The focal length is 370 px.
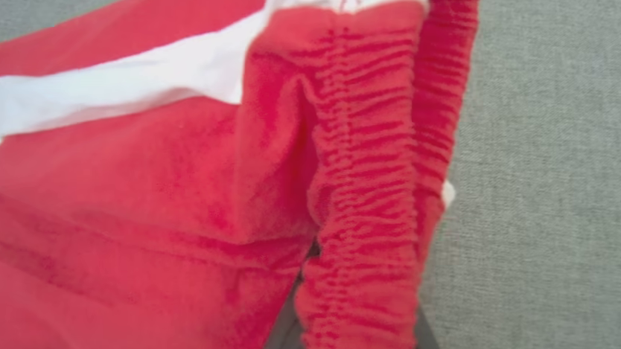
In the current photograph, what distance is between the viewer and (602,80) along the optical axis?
0.459 ft

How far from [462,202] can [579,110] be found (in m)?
0.065

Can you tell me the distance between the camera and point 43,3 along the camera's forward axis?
20.5cm

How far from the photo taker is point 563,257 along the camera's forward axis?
0.116 meters

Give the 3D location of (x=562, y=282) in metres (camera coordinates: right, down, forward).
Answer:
(0.087, 0.037, 0.114)

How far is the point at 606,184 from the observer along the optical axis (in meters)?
0.123

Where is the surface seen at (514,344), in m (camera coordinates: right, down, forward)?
(0.068, 0.057, 0.110)

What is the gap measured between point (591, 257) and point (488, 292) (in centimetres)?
4.0

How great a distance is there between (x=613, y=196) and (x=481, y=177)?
0.050m

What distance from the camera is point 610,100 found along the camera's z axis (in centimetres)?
13.6

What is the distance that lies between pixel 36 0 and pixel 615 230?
11.31 inches

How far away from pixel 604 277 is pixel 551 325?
0.026 metres

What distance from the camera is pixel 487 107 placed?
0.142 meters

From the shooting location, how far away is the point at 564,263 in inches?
4.54

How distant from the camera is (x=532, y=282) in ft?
0.378

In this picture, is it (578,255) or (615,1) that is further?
(615,1)

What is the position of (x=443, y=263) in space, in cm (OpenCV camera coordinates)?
(4.7, 3.2, 12.3)

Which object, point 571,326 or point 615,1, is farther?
point 615,1

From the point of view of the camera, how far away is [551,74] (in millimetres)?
144

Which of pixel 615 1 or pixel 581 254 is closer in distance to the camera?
pixel 581 254
